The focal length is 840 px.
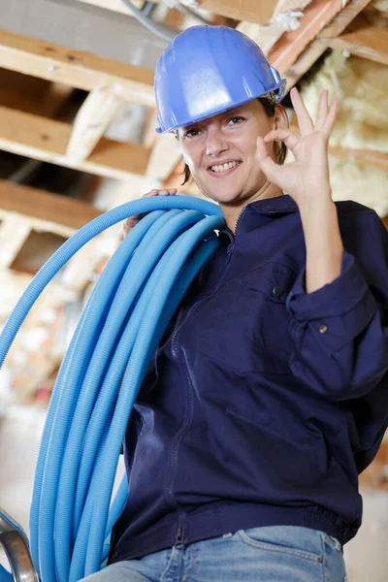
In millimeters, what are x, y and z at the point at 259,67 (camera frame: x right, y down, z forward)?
(125, -428, 1618)

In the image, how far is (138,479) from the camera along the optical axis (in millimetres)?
1371

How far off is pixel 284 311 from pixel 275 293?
35 millimetres

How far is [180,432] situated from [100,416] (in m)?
0.21

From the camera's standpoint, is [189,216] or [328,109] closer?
[328,109]

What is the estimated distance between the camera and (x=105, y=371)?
155cm

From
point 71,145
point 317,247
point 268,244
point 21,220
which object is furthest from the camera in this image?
point 21,220

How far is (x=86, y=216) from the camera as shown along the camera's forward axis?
3.77m

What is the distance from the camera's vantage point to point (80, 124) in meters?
3.02

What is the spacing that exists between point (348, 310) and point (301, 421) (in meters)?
0.21

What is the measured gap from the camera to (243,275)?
1399mm

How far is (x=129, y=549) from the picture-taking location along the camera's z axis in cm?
135

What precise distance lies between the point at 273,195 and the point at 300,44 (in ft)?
3.02

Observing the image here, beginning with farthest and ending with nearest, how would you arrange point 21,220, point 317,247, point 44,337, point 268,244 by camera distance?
point 44,337, point 21,220, point 268,244, point 317,247

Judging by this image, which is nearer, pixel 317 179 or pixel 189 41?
pixel 317 179

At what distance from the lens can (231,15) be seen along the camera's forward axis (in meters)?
2.22

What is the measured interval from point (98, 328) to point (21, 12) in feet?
4.54

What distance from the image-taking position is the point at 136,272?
1.56 metres

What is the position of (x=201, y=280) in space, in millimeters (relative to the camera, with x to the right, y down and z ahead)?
(14, -19, 1588)

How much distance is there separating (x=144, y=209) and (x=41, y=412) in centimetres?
430

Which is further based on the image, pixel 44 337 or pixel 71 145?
pixel 44 337

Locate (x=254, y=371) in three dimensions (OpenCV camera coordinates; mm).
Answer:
(93, 123, 1295)

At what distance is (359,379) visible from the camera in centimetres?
122
